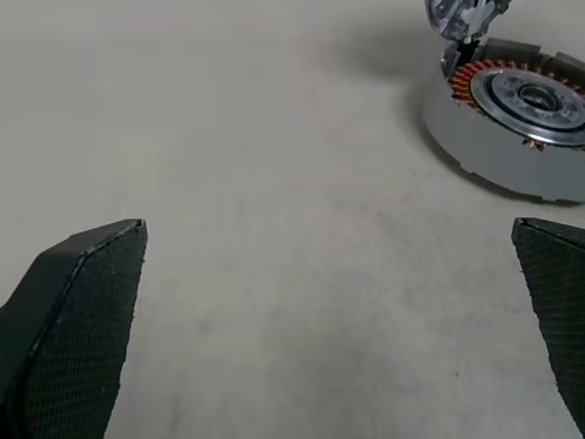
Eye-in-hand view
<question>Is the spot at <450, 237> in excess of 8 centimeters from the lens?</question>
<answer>Yep</answer>
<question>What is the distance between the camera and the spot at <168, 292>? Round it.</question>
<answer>13 centimeters</answer>
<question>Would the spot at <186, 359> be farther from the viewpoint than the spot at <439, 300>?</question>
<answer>Nope</answer>
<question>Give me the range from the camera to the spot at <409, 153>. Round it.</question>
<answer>19 centimeters</answer>
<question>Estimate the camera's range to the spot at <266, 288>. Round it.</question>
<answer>14 centimeters</answer>
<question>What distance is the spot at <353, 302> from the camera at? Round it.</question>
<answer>14 centimeters</answer>
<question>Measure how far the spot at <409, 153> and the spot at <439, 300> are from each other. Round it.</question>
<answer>6 centimeters</answer>
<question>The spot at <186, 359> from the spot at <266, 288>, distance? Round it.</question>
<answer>3 centimeters</answer>
